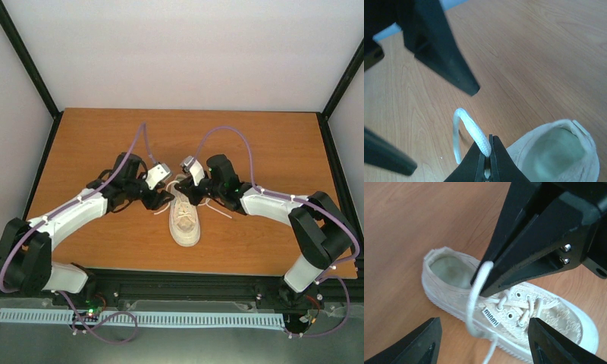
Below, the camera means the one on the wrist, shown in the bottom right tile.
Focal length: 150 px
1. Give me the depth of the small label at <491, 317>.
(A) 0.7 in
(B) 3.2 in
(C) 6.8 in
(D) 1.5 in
(C)
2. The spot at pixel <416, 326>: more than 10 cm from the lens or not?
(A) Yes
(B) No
(A)
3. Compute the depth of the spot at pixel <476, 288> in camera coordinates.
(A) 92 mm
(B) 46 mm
(A)
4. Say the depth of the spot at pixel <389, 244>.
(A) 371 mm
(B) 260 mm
(B)
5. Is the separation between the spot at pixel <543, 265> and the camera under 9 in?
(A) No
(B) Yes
(B)
